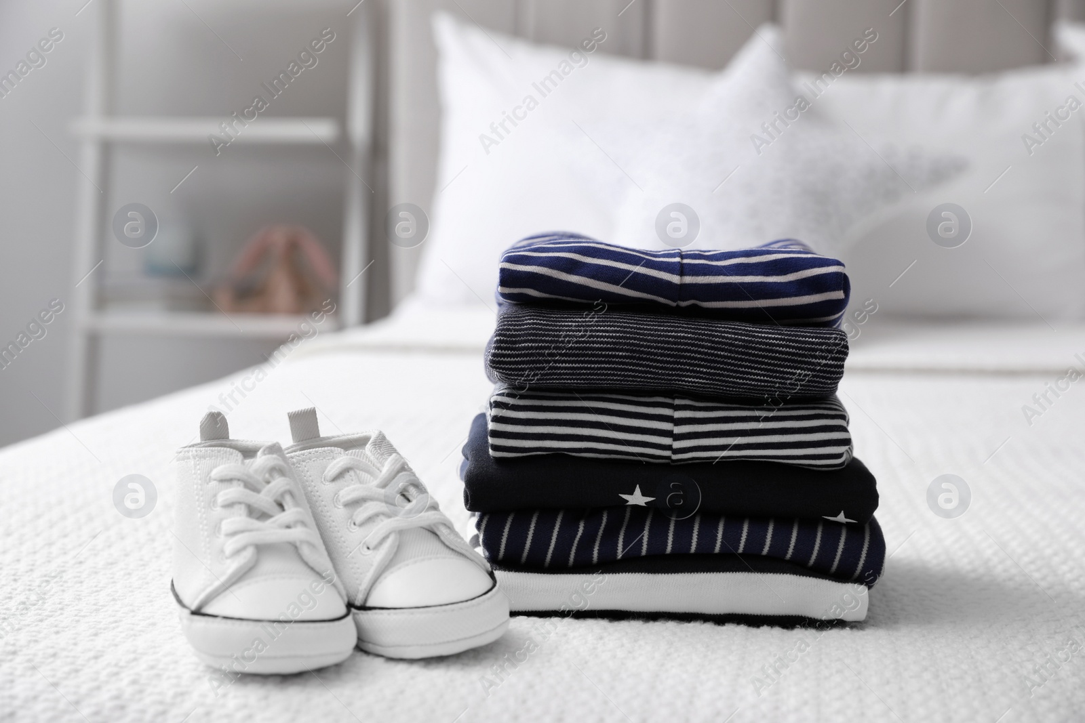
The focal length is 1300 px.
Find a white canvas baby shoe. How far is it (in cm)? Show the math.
Location: (252, 562)
Edge pixels: (204, 419), (291, 672)
Apparent span = sqrt((291 - 204)^2 + (672 - 419)^2) = 268 px
Actual span ≈ 12.1 cm
Distance = focal length * actual span / apparent span = 1300 * 12.1 / 268 = 58.7 cm
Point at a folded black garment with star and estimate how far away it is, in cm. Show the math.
Location: (662, 486)
Edge pixels: (460, 476), (877, 495)
Apparent span = sqrt((877 - 460)^2 + (495 - 476)^2) = 417 px
Actual span ≈ 21.1 cm
Distance = focal length * actual span / apparent span = 1300 * 21.1 / 417 = 65.8 cm
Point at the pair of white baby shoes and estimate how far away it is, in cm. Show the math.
Location: (319, 555)
Edge pixels: (176, 509), (508, 610)
Apparent span = sqrt((508 - 176)^2 + (610 - 509)^2) = 347 px
Actual span ≈ 15.9 cm
Distance = focal length * actual span / apparent span = 1300 * 15.9 / 347 = 59.6 cm
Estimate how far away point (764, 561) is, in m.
0.661
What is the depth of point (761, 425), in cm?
65.6
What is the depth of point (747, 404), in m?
0.665
